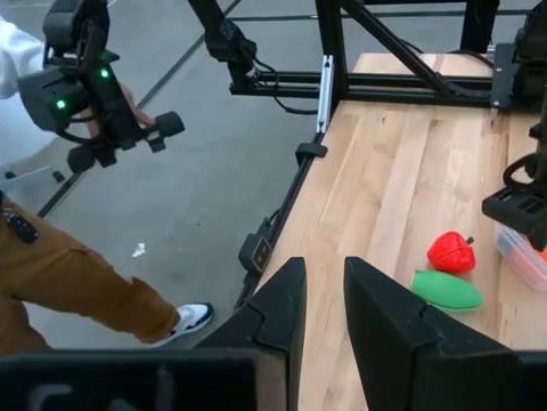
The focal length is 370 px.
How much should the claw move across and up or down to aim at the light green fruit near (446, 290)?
Right 7.2in, down 8.1in.
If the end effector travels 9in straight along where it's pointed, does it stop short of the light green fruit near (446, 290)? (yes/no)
Yes.
